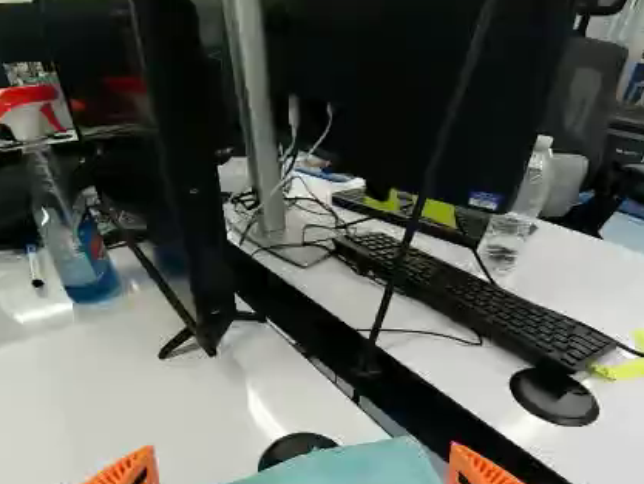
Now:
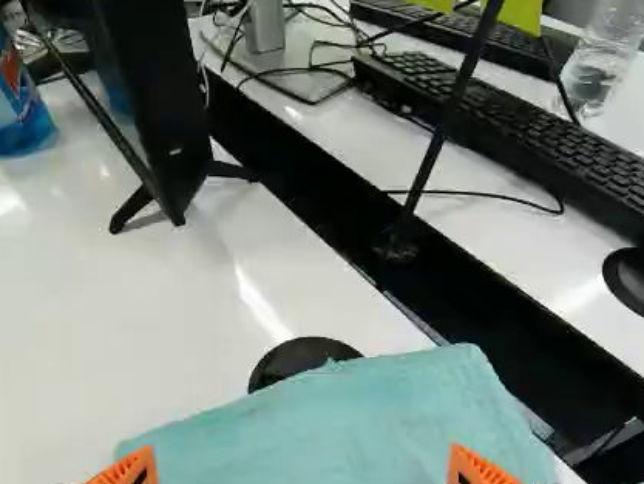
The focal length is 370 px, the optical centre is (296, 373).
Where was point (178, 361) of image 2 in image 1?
[207, 449]
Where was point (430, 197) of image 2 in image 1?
[386, 333]
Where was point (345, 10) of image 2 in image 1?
[328, 201]
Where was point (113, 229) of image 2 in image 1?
[161, 356]
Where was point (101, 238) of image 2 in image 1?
[151, 363]
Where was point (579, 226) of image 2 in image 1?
[493, 353]
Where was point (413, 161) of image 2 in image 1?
[373, 306]
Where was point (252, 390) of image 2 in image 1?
[260, 469]
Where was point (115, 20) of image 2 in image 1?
[190, 252]
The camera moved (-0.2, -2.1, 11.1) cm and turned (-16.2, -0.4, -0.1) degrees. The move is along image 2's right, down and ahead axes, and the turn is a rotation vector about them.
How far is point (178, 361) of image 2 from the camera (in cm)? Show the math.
Match in image 1: (207, 449)
Lens distortion: small
Without the rotation = (207, 449) rotated by (16.2, 0.4, 0.1) degrees = (211, 343)
Disparity in x = 211 - 178 = 33 px
Pixels from centre = 211 - 296 = -85 px
Depth = (focal length * move right - pixels from centre * move ahead) / disparity = (370 * (-0.2) - (-85) * 11.1) / 33 = (-74 - (-943.5)) / 33 = 869.5 / 33 = 26.3 cm
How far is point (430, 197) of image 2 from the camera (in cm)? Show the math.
Match in image 1: (386, 333)
Lens distortion: small
Without the rotation = (386, 333) rotated by (16.2, 0.4, 0.1) degrees = (396, 221)
Disparity in x = 396 - 430 = -34 px
Pixels from centre = 396 - 296 = 100 px
Depth = (focal length * move right - pixels from centre * move ahead) / disparity = (370 * (-0.2) - 100 * 11.1) / (-34) = (-74 - 1110) / (-34) = -1184 / (-34) = 34.8 cm
